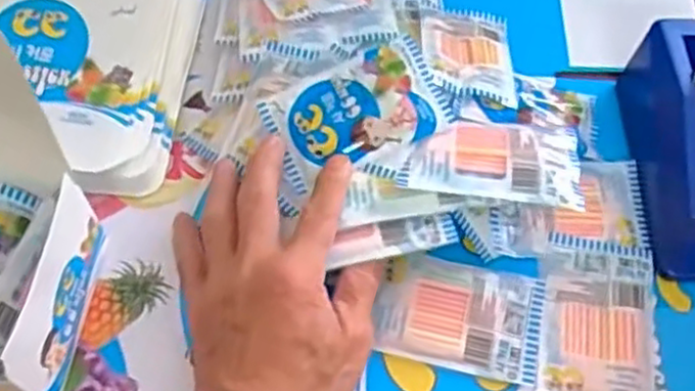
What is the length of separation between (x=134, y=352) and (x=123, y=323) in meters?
0.019

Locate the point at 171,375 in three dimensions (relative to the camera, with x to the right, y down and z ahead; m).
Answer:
(-0.097, 0.099, 0.407)

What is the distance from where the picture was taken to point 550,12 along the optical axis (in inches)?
21.55

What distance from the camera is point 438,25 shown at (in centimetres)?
51.4

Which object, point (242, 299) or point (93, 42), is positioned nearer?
point (242, 299)

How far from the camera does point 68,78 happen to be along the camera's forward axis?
456 millimetres

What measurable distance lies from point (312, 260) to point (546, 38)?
0.275 metres

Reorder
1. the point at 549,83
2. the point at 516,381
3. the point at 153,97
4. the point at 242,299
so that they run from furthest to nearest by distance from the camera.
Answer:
1. the point at 549,83
2. the point at 153,97
3. the point at 516,381
4. the point at 242,299

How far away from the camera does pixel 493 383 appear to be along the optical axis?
41.2 cm

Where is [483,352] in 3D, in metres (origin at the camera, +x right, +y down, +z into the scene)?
(0.077, 0.089, 0.418)

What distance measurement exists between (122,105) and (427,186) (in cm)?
19.3

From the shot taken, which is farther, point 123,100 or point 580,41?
point 580,41

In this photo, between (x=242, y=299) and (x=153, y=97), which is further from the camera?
(x=153, y=97)

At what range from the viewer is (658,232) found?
0.453m

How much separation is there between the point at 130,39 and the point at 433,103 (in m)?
0.193

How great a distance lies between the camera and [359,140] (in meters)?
0.436

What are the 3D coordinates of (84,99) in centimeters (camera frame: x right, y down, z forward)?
(-16.1, -5.9, 45.2)

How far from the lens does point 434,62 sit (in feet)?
1.541

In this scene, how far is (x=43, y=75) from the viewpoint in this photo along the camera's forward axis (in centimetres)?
45.7

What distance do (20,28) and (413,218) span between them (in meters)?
0.275

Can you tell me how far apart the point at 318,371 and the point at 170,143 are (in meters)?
0.190

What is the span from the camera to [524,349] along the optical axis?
0.421 meters

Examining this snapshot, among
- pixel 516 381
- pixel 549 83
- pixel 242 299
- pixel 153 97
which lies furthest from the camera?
pixel 549 83
